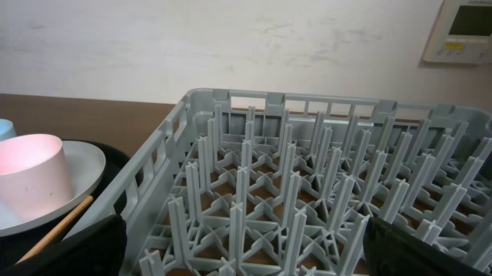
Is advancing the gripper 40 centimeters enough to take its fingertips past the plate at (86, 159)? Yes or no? Yes.
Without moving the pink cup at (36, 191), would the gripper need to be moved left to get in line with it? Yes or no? Yes.
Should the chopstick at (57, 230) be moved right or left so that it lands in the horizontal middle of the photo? right
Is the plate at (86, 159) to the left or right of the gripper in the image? left
